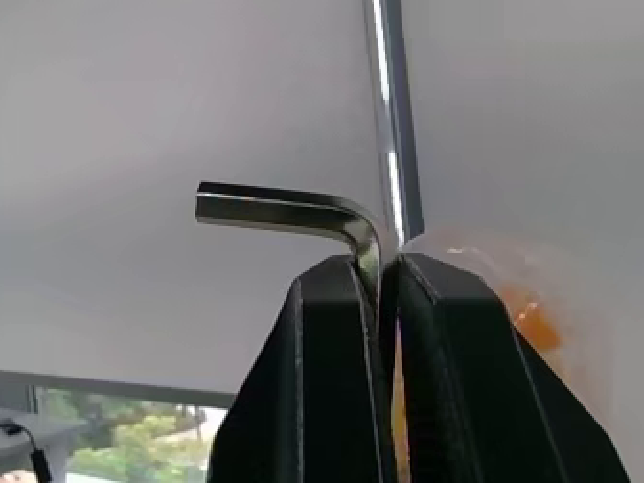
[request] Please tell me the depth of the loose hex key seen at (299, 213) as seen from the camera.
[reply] 10.4 cm
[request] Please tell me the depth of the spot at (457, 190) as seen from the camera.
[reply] 84.8 cm
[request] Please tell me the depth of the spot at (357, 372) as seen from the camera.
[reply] 7.0 cm
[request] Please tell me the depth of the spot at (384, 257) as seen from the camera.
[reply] 9.8 cm
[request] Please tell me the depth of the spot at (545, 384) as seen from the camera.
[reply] 7.1 cm
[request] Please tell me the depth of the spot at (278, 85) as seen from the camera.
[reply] 96.5 cm
